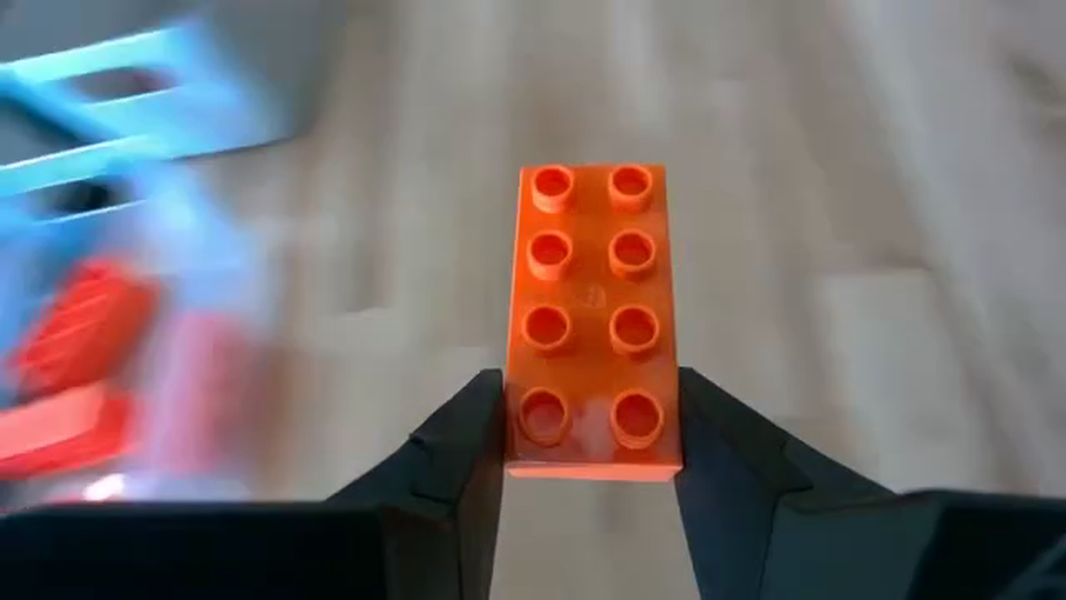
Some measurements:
Teleop here, how wide is the orange block at (87, 334) so I can set the jaws?
4.2 centimeters
Which has the larger depth value, the orange two-by-four studded brick at (590, 392) or the orange block at (87, 334)?
the orange block
Please estimate how far the orange block at (87, 334) lies from the orange two-by-four studded brick at (590, 392).
26.9 centimeters
